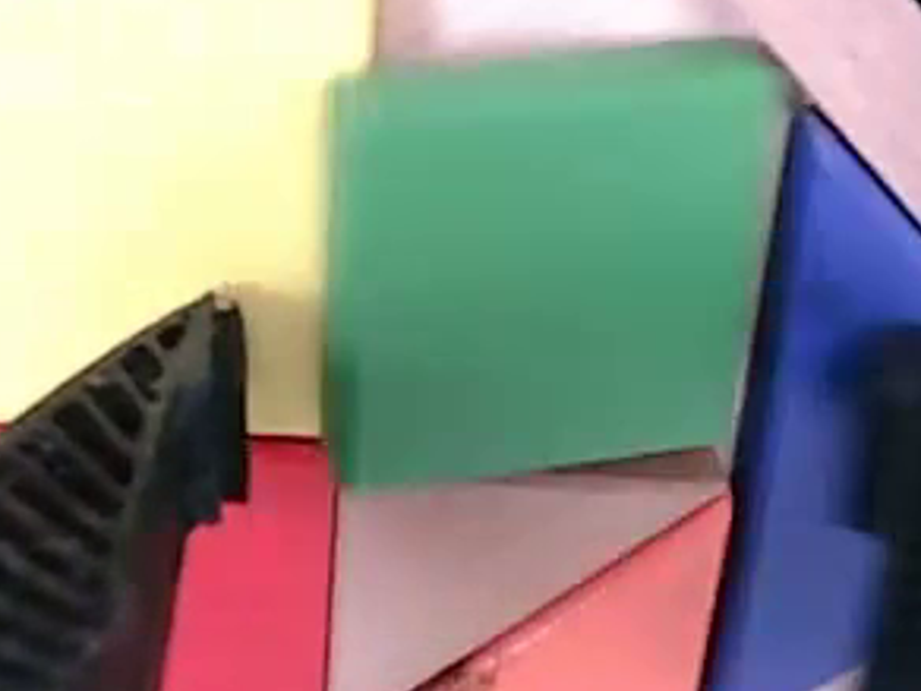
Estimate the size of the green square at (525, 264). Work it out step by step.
Physical size ≈ 3.7 cm
Edge pixels: (330, 280), (764, 246)
Size in the image = √((764 − 330)² + (280 − 246)²) = 435 px
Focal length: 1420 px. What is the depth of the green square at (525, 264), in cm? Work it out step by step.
Distance = focal length × physical size / size in the image = 1420 × 3.7 / 435 = 12.1 cm
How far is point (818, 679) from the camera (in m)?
0.14
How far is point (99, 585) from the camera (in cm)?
9.5
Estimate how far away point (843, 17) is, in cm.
11.5
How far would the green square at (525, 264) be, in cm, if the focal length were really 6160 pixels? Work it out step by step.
Distance = focal length × physical size / size in the image = 6160 × 3.7 / 435 = 52.4 cm
